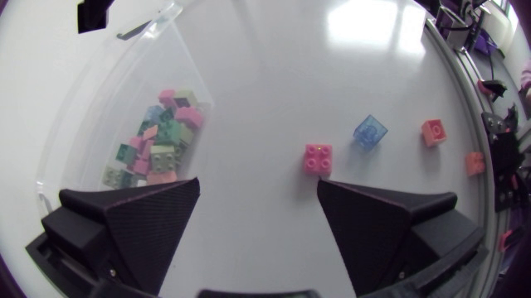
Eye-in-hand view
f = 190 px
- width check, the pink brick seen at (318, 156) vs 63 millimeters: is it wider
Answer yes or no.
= No
